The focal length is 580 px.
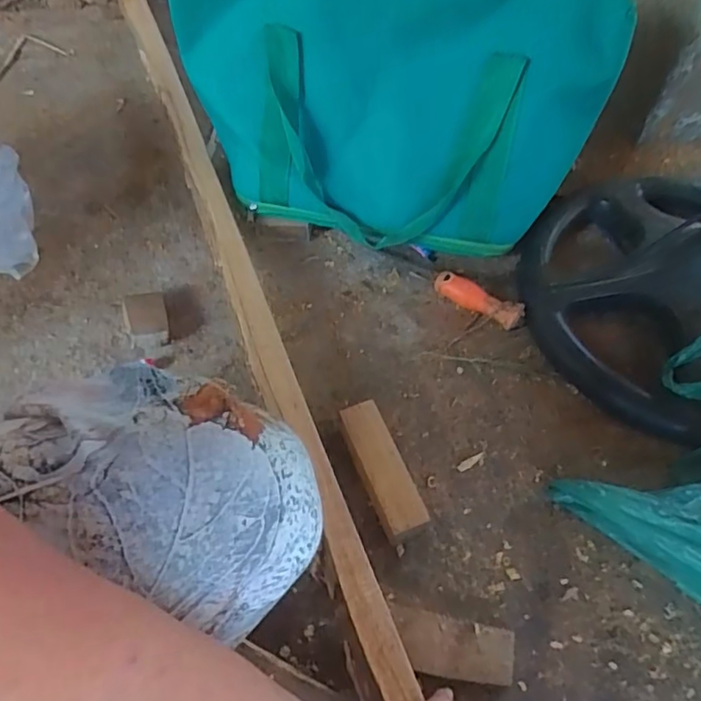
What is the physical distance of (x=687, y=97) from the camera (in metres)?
0.836

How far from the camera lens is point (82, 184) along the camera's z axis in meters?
0.830

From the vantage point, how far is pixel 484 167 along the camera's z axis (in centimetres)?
68.7

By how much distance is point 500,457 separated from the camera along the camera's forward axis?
0.611m

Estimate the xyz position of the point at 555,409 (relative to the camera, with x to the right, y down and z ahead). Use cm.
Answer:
(22.6, 6.5, 64.4)

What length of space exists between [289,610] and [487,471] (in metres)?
0.236

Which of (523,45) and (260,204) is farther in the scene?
(260,204)

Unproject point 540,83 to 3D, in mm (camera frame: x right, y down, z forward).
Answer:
(211, -297, 649)

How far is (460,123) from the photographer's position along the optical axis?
684mm

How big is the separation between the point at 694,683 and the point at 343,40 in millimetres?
732

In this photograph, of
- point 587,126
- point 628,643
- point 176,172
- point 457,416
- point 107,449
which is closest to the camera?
point 107,449

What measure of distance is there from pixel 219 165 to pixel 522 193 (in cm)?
44.1

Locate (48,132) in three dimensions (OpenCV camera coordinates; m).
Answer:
(-0.471, -0.340, 0.912)

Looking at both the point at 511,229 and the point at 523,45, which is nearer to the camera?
the point at 523,45

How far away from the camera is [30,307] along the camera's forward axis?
2.364 ft

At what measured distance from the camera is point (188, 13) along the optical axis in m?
0.684

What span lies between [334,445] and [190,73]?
0.481 m

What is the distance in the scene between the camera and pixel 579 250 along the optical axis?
0.768m

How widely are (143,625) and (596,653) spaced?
17.45 inches

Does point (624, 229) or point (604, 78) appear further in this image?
point (624, 229)

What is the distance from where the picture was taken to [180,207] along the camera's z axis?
0.814m

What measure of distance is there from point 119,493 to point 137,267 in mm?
555

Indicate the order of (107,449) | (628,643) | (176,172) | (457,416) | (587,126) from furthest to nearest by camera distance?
(176,172) → (587,126) → (457,416) → (628,643) → (107,449)
